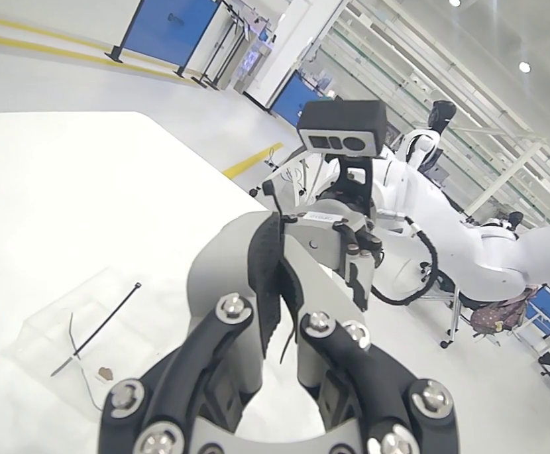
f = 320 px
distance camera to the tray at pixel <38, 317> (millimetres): 258
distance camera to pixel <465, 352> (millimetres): 2630
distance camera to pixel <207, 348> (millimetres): 81
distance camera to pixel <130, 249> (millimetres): 393
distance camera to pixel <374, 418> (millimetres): 64
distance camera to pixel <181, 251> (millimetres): 454
